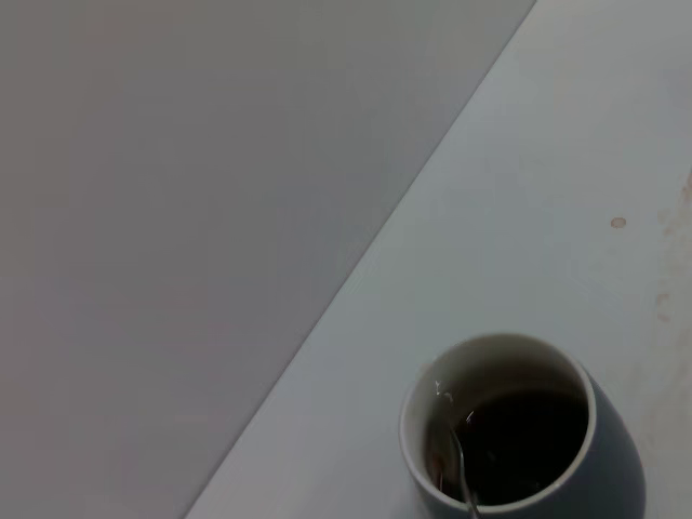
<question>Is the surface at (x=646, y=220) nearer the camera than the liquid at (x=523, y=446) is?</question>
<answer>no</answer>
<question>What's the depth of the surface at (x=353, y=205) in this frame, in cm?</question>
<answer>around 47.7 cm</answer>
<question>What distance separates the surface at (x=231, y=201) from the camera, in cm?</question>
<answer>around 39.3 cm</answer>
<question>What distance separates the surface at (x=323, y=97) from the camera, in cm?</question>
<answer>around 43.5 cm</answer>
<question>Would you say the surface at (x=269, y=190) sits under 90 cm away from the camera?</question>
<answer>yes</answer>
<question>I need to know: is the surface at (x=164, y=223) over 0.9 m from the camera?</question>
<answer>no</answer>
